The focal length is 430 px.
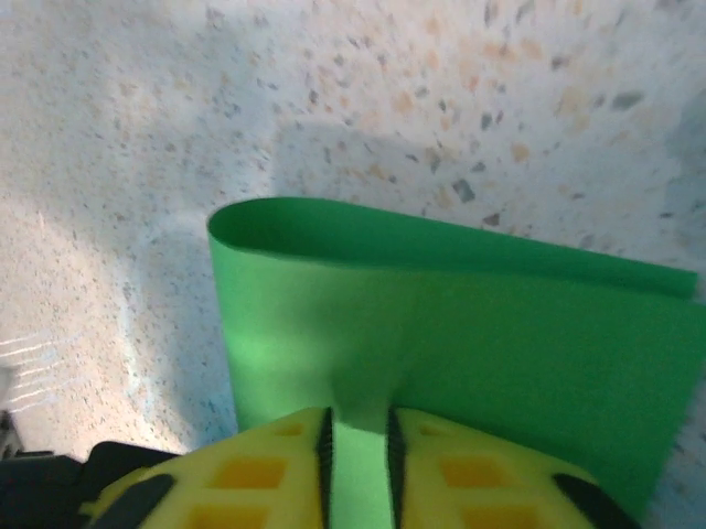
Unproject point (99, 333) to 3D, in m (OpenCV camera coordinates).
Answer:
(-0.134, 0.034, 0.225)

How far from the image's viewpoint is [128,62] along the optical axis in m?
0.158

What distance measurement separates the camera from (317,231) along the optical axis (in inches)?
4.01

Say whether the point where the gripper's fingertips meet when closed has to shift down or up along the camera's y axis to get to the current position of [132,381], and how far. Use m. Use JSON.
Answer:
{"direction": "down", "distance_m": 0.019}

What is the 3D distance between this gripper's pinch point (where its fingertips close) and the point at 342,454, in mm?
14

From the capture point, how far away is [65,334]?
26.8 cm

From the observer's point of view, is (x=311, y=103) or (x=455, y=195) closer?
(x=455, y=195)

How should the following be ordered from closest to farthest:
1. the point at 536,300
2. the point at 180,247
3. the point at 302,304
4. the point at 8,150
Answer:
the point at 536,300
the point at 302,304
the point at 180,247
the point at 8,150

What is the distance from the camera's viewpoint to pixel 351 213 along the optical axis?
9.7 centimetres

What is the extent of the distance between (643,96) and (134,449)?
5.88 inches

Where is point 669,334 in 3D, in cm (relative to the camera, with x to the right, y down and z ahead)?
(4.4, 0.9, 6.0)

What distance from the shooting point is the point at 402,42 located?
0.275ft

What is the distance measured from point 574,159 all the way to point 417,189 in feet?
0.096

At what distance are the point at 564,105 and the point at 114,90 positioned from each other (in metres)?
0.170

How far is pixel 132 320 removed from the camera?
0.193 m

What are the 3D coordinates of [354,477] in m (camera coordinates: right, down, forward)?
(0.000, 0.050, 0.103)

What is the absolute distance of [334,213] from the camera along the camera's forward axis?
9.9cm

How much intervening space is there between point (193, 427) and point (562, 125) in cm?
16.4

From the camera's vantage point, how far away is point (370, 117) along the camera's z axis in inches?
3.61

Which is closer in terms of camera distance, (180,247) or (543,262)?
(543,262)

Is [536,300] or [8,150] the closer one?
[536,300]

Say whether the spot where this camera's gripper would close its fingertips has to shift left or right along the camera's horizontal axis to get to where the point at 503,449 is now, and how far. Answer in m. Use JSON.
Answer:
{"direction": "right", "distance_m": 0.023}

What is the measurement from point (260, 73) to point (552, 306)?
3.58 inches

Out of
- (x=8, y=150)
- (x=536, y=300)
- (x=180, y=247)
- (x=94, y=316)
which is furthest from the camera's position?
(x=8, y=150)

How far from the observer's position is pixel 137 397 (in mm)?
205

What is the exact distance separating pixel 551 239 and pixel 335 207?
4.7 centimetres

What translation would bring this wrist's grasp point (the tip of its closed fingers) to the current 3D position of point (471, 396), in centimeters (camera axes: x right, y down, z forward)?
(2.0, -1.1, -1.4)
